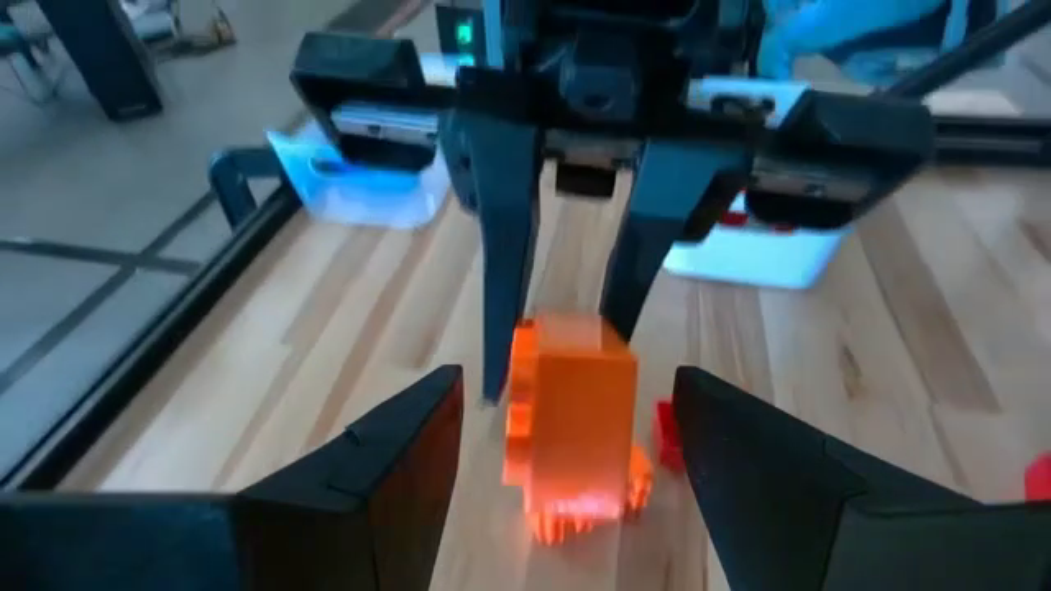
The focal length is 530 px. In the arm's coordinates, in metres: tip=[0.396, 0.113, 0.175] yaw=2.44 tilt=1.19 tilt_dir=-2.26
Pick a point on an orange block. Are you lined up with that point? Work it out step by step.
Orange block: at (575, 467)
Spot straight below the gripper: (578, 393)
Error right in the image: about -0.001 m
Error up in the image: about -0.014 m
Image right, in the arm's axes = (cos(yaw), sin(yaw)) = (cos(2.44), sin(2.44)) = (-0.764, 0.645)
Image up, in the arm's axes = (-sin(yaw), cos(yaw)) = (-0.645, -0.764)
Move = error right * image right + error up * image up = -0.001 * (-0.764, 0.645) + (-0.014) * (-0.645, -0.764) = (0.010, 0.010) m
Target = tip + move = (0.396, 0.113) + (0.010, 0.010) = (0.406, 0.123) m
Length of the move = sqrt(0.010^2 + 0.010^2) = 0.014 m
Lined up (within 0.02 m)? 0.014 < 0.02, so yes
